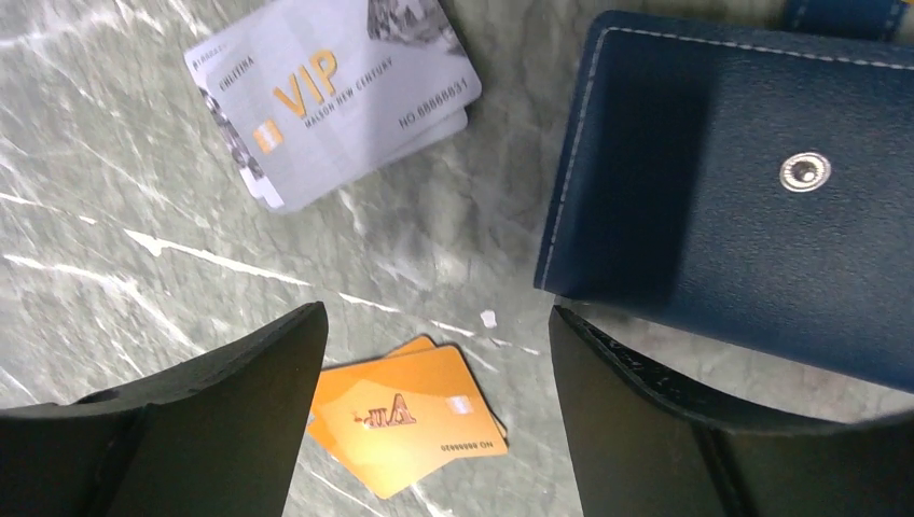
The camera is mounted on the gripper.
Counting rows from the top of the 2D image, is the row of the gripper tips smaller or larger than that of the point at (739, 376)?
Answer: smaller
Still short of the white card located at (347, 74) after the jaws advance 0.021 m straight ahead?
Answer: yes
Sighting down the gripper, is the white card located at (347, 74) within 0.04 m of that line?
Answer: no
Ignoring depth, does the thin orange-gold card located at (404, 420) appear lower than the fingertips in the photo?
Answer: yes
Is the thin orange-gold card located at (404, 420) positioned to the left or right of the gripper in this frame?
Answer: left
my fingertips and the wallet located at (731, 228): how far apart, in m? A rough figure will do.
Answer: 0.09 m
